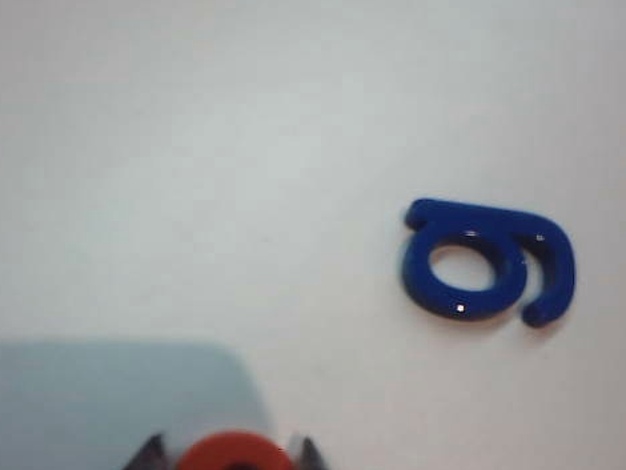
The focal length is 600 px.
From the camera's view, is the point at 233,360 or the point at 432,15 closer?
the point at 233,360

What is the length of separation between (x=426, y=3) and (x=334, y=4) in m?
0.022

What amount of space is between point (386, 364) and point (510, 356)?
2.3 cm

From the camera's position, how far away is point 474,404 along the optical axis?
0.368ft

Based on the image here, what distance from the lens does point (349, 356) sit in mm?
113

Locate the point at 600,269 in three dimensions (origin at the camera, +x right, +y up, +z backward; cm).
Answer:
(5.6, -0.7, -12.2)

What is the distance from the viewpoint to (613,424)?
0.369 ft

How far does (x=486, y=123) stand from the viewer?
0.132 meters

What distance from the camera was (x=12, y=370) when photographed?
10.9 cm

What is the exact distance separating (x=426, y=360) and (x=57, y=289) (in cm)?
7.1

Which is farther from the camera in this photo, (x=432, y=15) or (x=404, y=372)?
(x=432, y=15)

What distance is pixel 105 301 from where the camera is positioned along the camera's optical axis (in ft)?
0.373

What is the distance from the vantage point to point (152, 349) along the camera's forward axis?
0.365 ft

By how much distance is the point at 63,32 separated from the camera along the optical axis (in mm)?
133

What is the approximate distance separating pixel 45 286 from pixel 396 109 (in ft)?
0.263

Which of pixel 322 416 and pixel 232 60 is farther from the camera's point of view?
pixel 232 60

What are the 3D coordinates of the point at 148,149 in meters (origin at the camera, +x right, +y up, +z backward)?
(-0.034, 0.018, -0.125)

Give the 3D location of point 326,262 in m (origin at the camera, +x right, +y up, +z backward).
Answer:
(0.003, -0.006, -0.119)

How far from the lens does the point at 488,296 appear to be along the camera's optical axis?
0.376 ft
